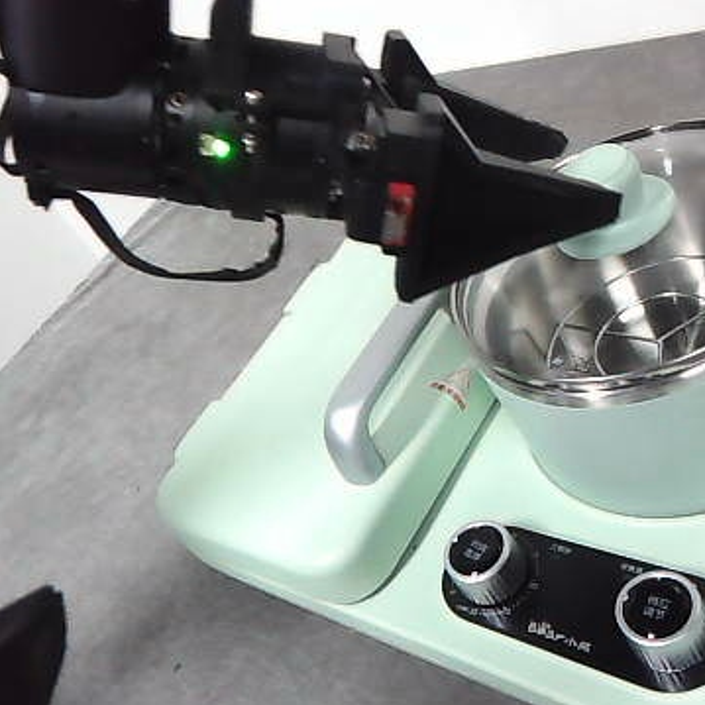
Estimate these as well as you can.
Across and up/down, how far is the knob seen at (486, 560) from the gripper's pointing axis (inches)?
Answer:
right: 1.6 and down: 5.3
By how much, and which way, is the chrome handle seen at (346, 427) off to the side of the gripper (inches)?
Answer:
left: 0.8
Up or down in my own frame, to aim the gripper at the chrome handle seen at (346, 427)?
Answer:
down
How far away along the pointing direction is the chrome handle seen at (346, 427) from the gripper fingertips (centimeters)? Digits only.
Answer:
28.3
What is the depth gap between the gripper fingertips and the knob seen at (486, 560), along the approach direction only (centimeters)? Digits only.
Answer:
23.2
